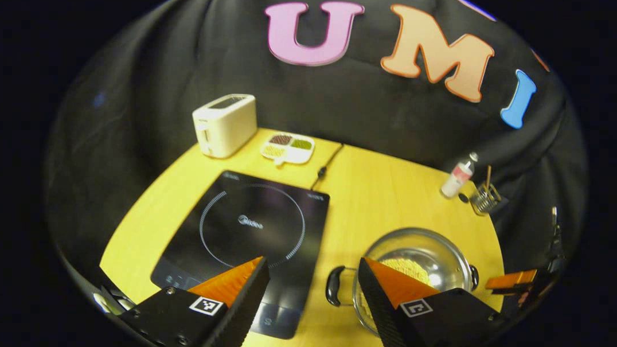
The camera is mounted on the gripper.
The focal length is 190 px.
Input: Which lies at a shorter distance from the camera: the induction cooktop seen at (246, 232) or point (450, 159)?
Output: The induction cooktop seen at (246, 232).
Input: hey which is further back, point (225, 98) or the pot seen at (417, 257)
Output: Point (225, 98).
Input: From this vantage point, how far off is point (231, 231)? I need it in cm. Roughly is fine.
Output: Approximately 28 cm.
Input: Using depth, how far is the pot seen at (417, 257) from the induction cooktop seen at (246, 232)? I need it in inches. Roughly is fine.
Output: Approximately 13 in.
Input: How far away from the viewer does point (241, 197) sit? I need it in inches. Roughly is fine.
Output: Approximately 13 in.
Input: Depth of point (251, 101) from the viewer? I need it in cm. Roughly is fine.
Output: Approximately 52 cm.
